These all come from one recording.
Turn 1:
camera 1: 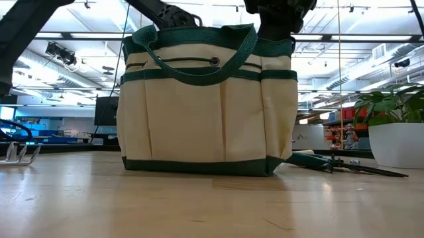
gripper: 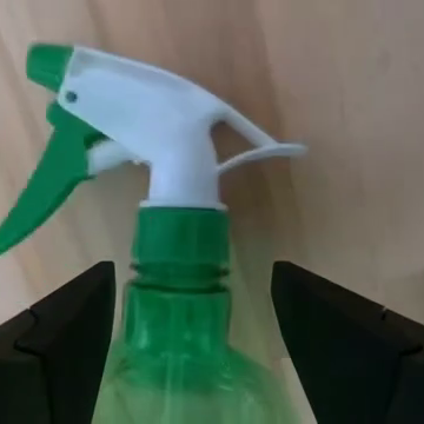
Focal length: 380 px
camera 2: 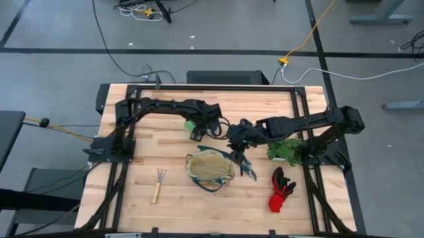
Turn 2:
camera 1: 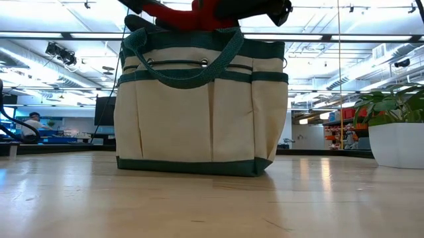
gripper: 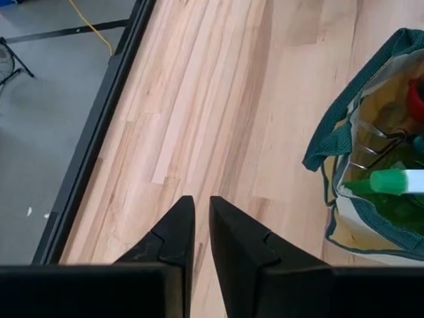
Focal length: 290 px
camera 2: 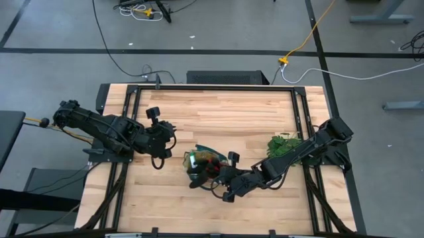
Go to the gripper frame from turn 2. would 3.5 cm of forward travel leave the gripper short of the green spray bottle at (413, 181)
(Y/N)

Y

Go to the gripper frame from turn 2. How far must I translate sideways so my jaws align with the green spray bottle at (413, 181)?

right by 13.5 cm

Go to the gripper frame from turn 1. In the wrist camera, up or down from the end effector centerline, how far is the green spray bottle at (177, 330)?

down by 1.1 cm

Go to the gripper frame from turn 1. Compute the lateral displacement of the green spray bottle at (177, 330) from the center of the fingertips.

left by 0.6 cm

